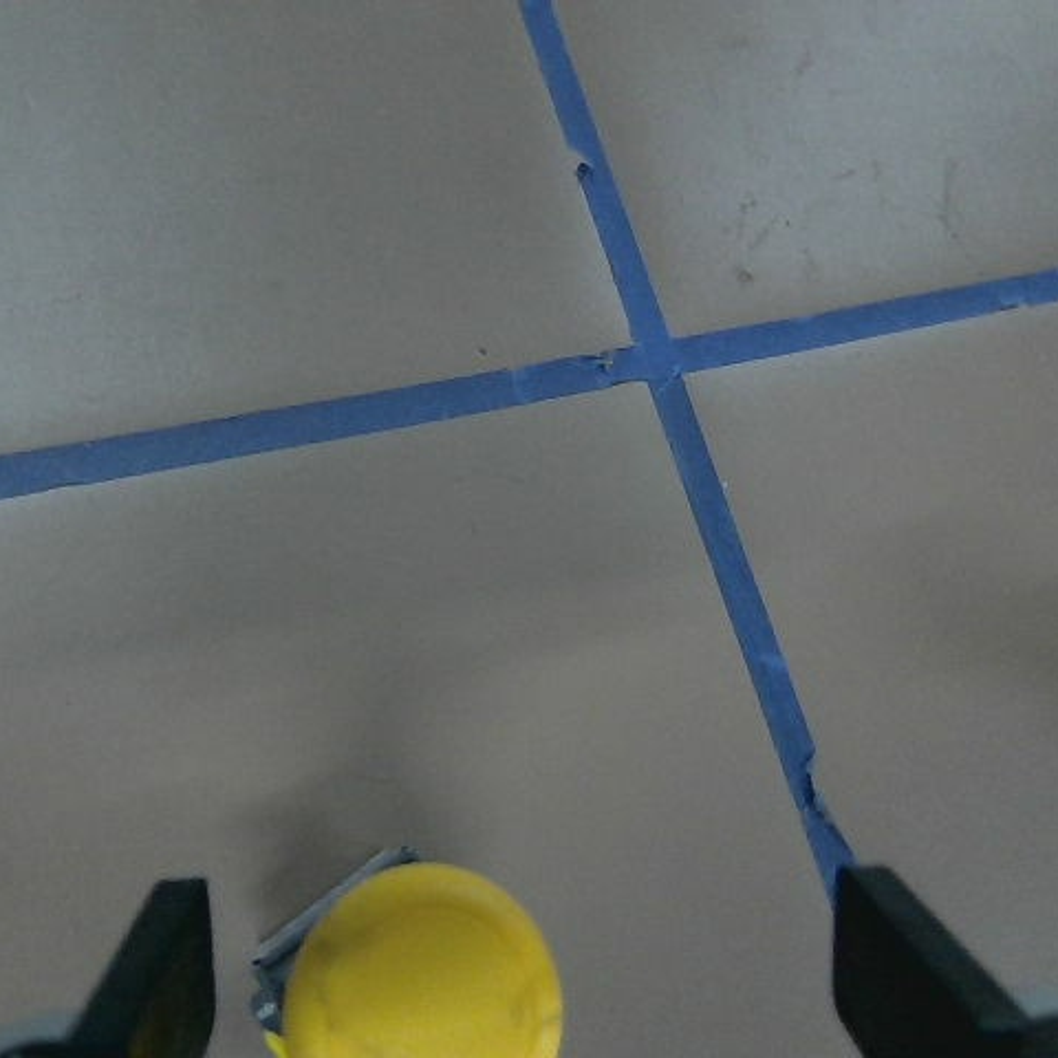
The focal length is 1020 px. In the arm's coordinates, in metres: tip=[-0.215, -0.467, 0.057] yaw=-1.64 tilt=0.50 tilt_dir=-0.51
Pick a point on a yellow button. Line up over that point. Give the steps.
Yellow button: at (424, 964)
Going straight down, the gripper lands at: (517, 900)
Offset right in the picture ≈ -0.018 m
Offset up in the picture ≈ -0.007 m
Picture right, in the arm's axes = (cos(yaw), sin(yaw)) = (cos(-1.64), sin(-1.64)) = (-0.069, -0.998)
Picture up, in the arm's axes = (-sin(yaw), cos(yaw)) = (0.998, -0.069)
Move = offset right · picture right + offset up · picture up = -0.018 · (-0.069, -0.998) + (-0.007) · (0.998, -0.069) = (-0.006, 0.018) m
Goal = tip + move = (-0.215, -0.467) + (-0.006, 0.018) = (-0.221, -0.449) m
Distance to move = √((-0.006)² + 0.018²) = 0.019 m
Lined up to begin with (within 0.02 m)? 0.019 < 0.02, so yes
